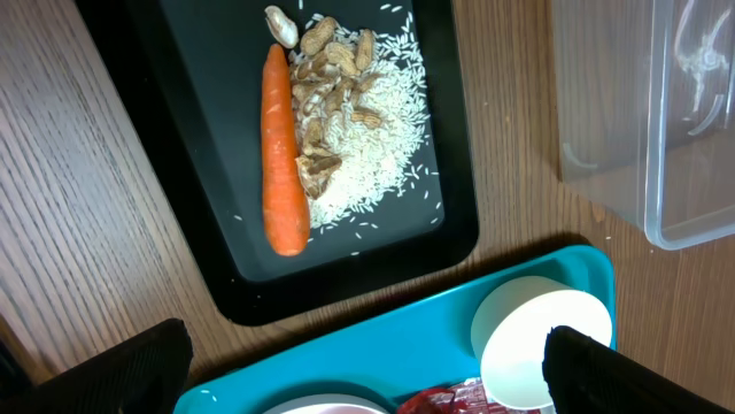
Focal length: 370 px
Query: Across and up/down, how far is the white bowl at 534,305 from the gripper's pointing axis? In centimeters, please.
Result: right: 13.2 centimeters and down: 12.6 centimeters
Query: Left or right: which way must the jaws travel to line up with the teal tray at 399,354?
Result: right
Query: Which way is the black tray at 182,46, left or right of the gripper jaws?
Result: left
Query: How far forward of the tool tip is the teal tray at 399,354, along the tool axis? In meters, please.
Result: around 0.177 meters
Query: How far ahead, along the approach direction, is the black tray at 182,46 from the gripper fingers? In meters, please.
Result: around 0.174 meters
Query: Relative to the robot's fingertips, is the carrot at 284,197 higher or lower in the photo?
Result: higher
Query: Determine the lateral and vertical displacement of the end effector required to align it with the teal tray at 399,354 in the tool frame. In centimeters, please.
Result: right: 2.8 centimeters and down: 19.8 centimeters
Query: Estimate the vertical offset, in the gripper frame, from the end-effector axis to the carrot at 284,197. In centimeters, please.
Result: down: 2.8 centimeters
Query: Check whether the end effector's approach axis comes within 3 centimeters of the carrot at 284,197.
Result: nope
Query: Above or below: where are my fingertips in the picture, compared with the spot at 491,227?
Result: below
